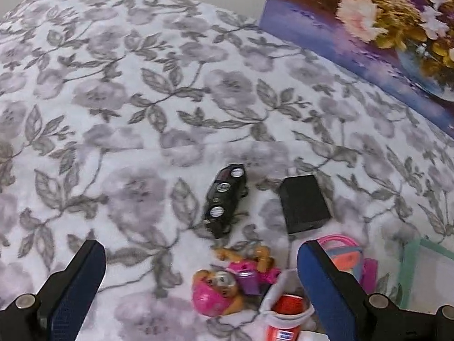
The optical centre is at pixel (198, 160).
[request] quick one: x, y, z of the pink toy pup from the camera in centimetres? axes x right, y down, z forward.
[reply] (2.3, 9.2, 21.4)
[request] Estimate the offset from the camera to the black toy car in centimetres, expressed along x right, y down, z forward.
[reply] (2.4, 2.8, 25.0)
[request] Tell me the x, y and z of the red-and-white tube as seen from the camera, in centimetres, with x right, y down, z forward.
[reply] (7.0, 14.3, 20.5)
